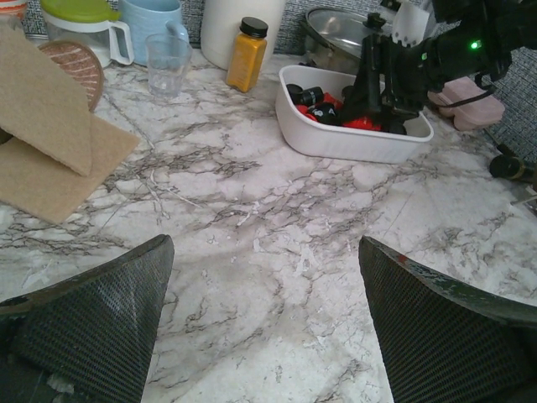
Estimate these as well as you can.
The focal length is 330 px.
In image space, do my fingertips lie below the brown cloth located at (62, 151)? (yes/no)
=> Yes.
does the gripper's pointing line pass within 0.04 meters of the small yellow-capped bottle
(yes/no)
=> No.
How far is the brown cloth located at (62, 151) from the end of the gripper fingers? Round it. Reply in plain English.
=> It's 0.26 meters.
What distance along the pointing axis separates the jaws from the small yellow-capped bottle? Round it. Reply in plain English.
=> I'd say 0.42 meters.
